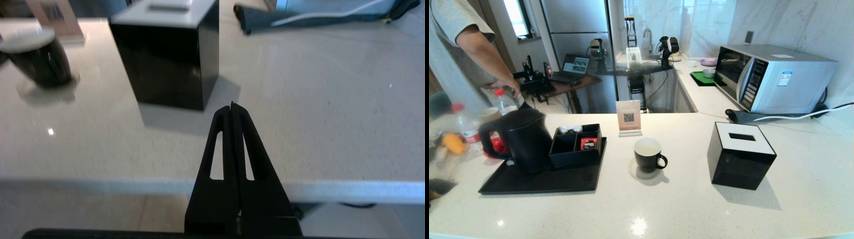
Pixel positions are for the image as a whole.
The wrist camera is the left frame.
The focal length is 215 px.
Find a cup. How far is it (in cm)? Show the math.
Position in the image: (38, 59)
Edge pixels: (26, 31), (43, 88)
Apparent size = √((43 − 26)² + (88 − 31)²) = 59 px
Physical size ≈ 10.8 cm
Depth = focal length × physical size / apparent size = 215 × 10.8 / 59 = 39.4 cm
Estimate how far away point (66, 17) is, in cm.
56.0
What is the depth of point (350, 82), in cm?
42.0
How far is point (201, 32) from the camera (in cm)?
28.4
